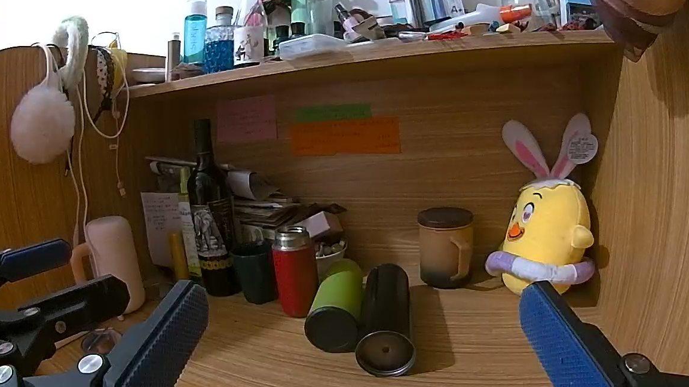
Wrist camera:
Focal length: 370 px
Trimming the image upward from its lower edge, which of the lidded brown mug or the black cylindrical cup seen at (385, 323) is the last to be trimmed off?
the lidded brown mug
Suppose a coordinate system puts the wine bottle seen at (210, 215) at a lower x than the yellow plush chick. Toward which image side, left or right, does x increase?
right
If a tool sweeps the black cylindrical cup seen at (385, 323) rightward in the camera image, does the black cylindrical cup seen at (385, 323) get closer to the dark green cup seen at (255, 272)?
no
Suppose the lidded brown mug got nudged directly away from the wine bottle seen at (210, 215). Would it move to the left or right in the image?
right
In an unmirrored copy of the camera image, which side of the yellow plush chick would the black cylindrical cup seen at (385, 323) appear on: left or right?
left
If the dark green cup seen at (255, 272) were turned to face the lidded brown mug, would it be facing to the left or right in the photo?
right
